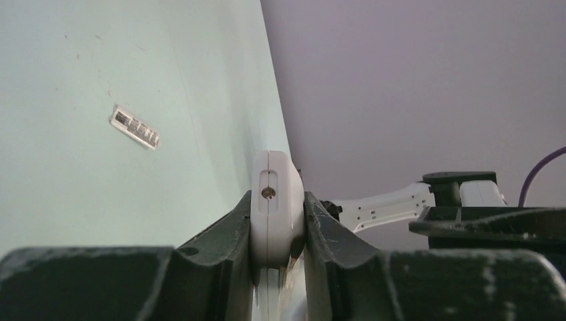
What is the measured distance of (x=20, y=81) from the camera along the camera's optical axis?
0.712 ft

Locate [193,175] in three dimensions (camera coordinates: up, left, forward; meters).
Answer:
(-0.020, 0.128, 0.399)

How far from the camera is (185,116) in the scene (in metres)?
0.403

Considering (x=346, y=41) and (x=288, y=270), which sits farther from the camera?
(x=346, y=41)

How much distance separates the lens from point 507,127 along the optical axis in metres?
0.699

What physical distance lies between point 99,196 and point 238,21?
1.626 ft

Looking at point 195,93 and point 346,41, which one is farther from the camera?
point 346,41

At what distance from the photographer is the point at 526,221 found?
181mm

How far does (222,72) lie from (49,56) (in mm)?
301

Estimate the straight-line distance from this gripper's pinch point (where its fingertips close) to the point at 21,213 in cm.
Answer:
19.9

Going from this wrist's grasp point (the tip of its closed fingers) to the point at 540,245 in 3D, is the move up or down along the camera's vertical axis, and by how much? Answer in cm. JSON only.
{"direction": "down", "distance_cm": 3.4}

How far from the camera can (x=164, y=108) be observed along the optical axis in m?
0.362

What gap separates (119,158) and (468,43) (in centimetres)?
79.1

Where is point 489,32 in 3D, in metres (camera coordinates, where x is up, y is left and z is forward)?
(0.307, -0.489, 0.679)

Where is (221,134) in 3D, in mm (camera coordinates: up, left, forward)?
(45, 108, 485)

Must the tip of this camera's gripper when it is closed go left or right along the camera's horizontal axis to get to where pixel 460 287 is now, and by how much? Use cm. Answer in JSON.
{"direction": "right", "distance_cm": 2.1}

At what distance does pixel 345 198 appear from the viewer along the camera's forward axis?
84.9cm

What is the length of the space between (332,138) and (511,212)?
0.651 meters

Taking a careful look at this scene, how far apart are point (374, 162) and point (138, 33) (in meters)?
0.653

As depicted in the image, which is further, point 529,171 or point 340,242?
point 529,171

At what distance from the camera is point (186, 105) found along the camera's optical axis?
406 millimetres

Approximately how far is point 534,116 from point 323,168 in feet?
1.740

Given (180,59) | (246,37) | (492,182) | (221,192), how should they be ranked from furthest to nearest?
(246,37), (492,182), (221,192), (180,59)

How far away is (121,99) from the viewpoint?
0.992 feet

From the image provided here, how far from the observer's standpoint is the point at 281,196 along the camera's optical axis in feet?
0.344

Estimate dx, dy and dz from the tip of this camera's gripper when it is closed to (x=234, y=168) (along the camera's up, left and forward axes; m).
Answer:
(0.006, 0.088, 0.363)

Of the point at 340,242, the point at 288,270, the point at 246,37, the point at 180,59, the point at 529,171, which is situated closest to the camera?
the point at 340,242
